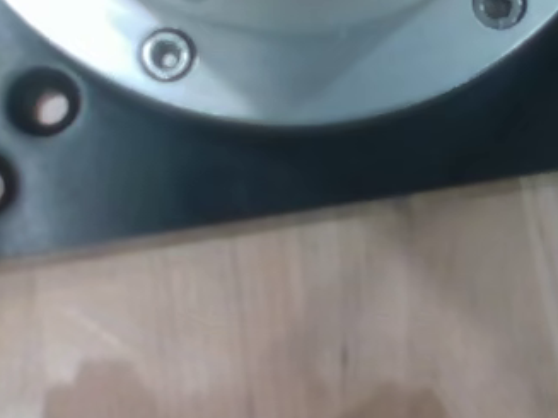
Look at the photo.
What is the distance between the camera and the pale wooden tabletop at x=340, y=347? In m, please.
Maybe 0.176m.
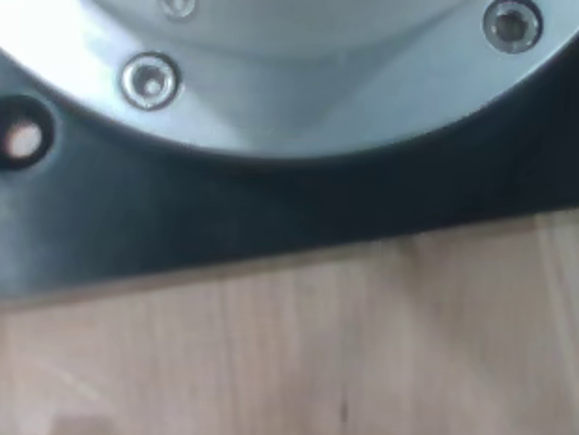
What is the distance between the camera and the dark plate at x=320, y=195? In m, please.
Maybe 0.174m.
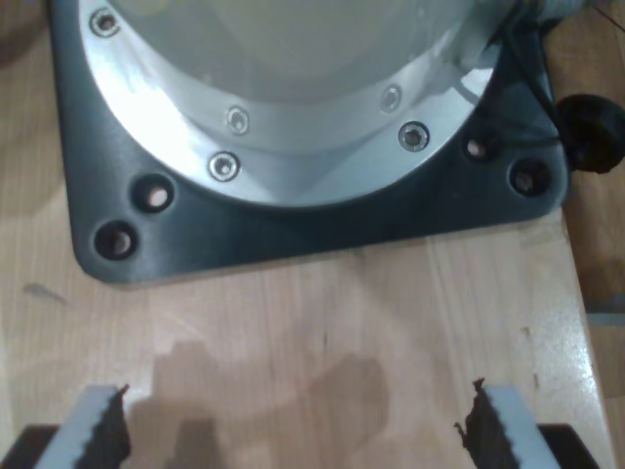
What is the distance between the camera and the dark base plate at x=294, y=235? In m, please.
Maybe 0.174m.
